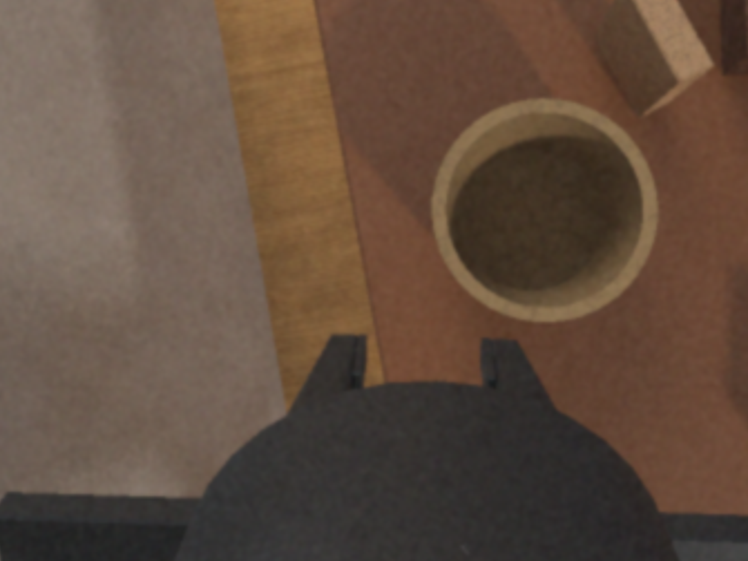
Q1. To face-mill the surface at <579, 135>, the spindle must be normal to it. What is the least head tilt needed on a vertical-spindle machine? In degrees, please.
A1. 86

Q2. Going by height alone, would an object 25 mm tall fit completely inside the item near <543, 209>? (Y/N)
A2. Y.

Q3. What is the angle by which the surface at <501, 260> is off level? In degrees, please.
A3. 0

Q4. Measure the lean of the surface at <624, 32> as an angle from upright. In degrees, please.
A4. 0

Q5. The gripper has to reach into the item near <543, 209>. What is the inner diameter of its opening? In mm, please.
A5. 69

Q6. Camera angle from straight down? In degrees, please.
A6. 6

